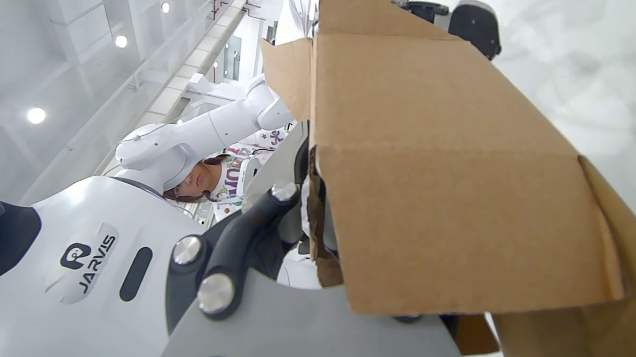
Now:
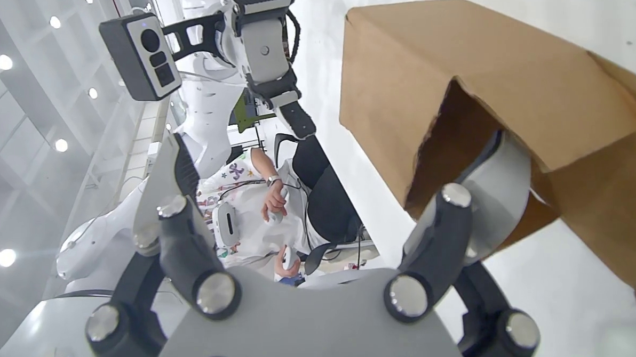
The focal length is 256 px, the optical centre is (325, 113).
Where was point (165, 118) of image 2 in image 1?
[216, 55]
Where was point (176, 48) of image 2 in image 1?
hidden
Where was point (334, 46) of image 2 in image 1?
hidden
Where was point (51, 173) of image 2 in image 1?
[104, 61]
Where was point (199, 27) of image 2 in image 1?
hidden
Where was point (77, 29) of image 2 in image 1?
out of view
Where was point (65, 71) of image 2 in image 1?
out of view
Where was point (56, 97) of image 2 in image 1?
out of view
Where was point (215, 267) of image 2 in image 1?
on the gripper
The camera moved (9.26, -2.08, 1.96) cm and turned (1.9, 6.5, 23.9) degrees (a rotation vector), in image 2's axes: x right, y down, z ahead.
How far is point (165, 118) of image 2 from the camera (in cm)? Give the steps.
Match in image 1: (216, 55)
Lens distortion: small
Without the rotation = (216, 55) rotated by (-1.9, -6.5, -23.9) degrees = (167, 118)
Parallax in x = 167 - 165 = 2 px, too small to triangulate
Depth by eye ≈ 570.9 cm
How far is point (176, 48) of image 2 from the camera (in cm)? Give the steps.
Match in image 1: hidden, so can't triangulate
Depth by eye ≈ 25.9 cm
